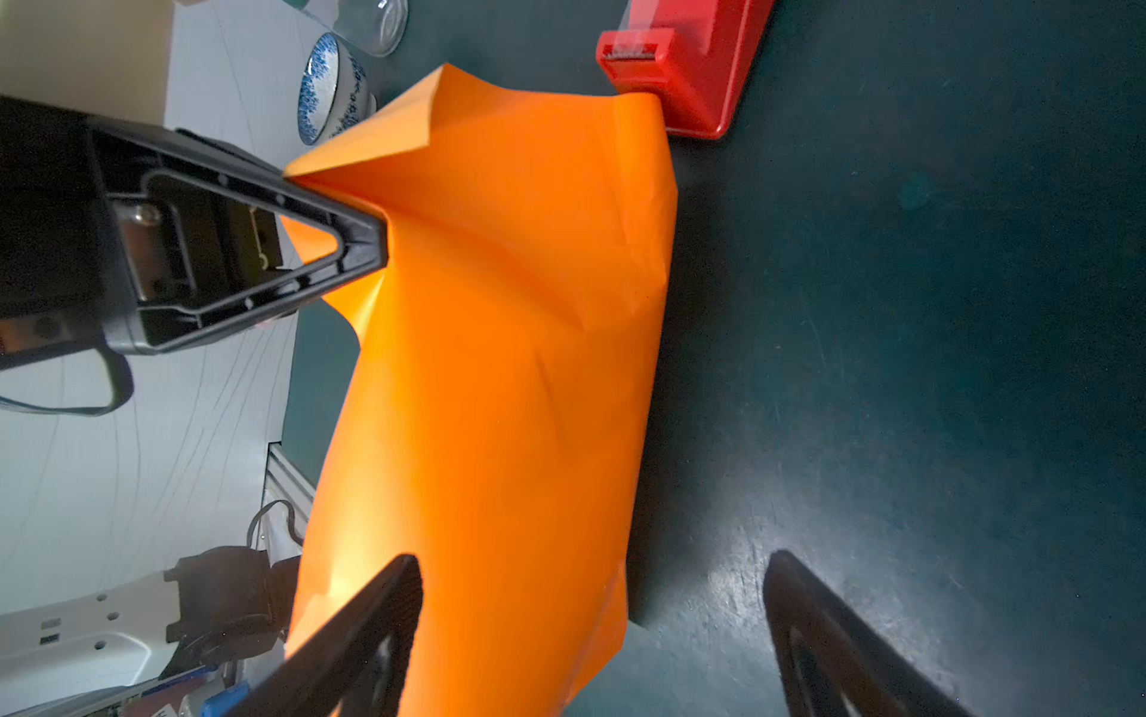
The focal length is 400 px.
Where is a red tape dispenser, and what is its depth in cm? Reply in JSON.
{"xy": [678, 53], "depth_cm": 18.1}
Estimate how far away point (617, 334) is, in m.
0.185
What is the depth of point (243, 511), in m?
0.656
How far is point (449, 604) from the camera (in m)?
0.155
